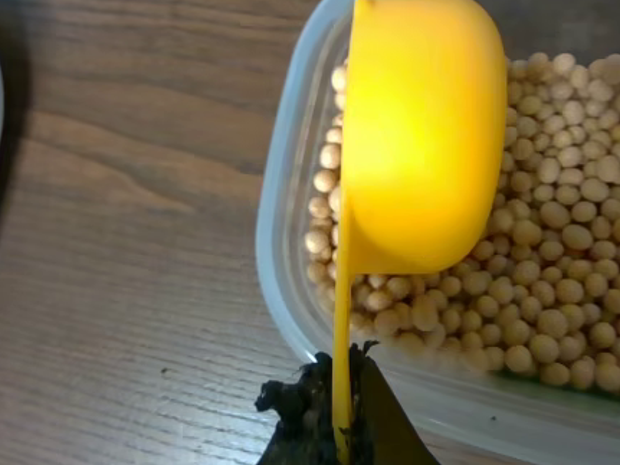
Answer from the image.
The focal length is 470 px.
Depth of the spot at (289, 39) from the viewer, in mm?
196

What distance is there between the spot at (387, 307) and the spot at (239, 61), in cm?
13.2

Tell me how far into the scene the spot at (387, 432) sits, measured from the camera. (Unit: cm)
6.4

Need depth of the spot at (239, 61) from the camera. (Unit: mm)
200

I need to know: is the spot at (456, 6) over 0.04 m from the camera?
Yes

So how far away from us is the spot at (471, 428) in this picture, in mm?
101

